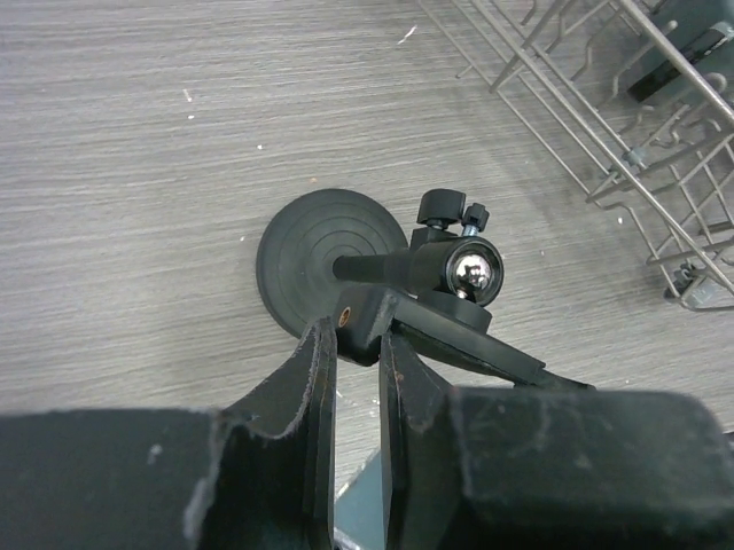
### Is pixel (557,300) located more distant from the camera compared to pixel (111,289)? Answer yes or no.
yes

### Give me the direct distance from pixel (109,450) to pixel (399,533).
about 2.2 inches

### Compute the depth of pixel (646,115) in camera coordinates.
about 15.4 inches

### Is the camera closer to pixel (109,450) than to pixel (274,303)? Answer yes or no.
yes

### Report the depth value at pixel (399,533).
about 2.9 inches

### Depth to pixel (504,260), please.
about 14.2 inches

